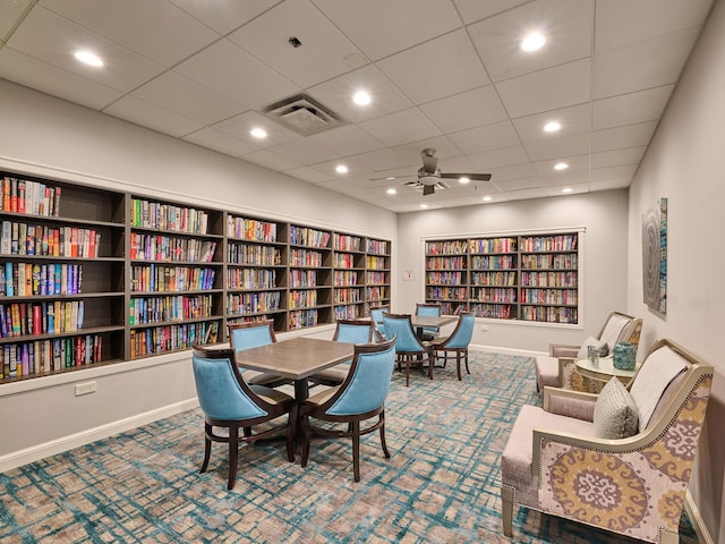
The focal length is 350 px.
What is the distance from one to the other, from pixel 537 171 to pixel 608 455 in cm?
389

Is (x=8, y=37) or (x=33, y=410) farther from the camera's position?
(x=33, y=410)

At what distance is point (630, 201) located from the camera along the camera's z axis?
519cm

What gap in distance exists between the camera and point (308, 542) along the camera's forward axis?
185cm

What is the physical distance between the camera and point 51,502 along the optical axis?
2.18m

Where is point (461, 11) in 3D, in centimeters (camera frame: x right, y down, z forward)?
(52, -136, 186)

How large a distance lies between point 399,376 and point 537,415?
8.62 feet

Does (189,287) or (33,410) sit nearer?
(33,410)

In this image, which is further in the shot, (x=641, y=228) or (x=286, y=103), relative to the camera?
(x=641, y=228)

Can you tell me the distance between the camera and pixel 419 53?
2229mm

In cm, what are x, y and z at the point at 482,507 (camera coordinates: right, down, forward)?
(72, 143, 215)

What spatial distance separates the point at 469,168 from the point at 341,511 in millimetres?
3978

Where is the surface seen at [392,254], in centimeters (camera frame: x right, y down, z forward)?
(63, -37, 746)

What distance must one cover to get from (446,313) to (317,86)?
5549mm

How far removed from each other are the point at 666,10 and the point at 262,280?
436cm

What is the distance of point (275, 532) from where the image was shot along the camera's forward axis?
192 cm

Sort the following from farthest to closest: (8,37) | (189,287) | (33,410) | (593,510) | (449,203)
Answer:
(449,203) → (189,287) → (33,410) → (8,37) → (593,510)

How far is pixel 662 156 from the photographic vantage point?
10.0ft

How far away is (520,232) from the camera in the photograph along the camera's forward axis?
6.38 metres

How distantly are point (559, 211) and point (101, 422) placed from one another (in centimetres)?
679

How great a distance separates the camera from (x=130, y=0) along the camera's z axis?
180cm

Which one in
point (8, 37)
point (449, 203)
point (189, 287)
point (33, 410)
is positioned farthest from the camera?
point (449, 203)

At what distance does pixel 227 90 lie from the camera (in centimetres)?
269
